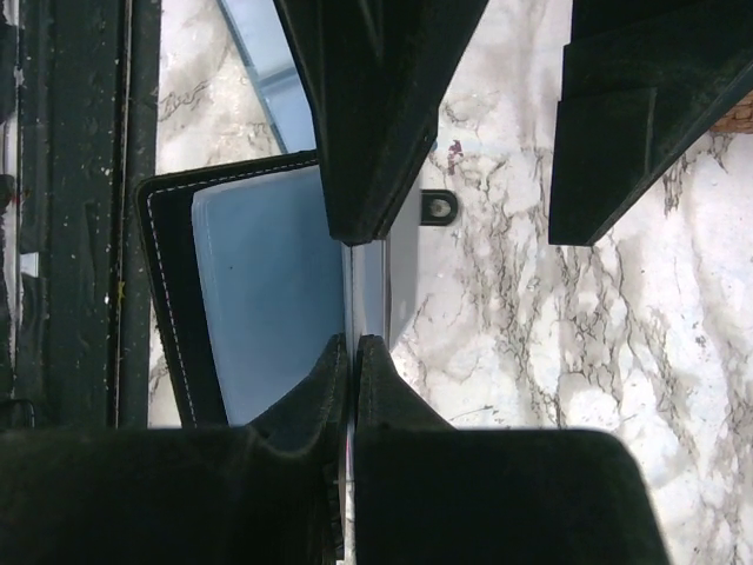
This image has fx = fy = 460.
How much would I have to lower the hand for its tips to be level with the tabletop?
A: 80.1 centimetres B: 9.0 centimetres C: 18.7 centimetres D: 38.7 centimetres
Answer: C
